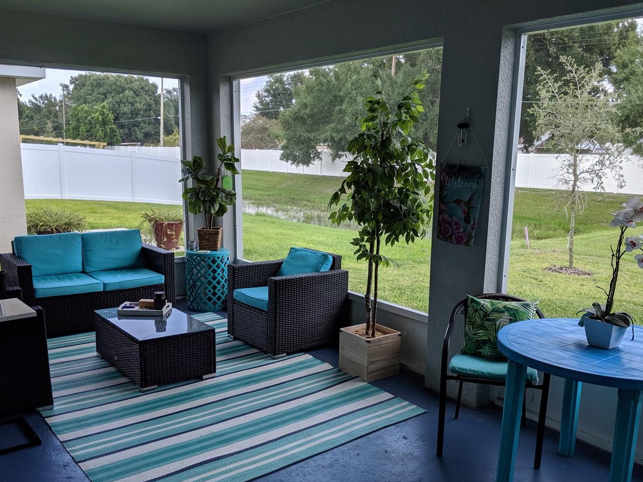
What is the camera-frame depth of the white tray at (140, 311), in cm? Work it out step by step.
Edge pixels: (117, 309), (171, 309)
Actual size across the line of sight ≈ 39.9 cm
Size in the image = 171 − 117 = 54 px
Focal length ≈ 600 px
Distance from the camera = focal length × actual size ÷ size in the image = 600 × 39.9 ÷ 54 = 443.3 cm
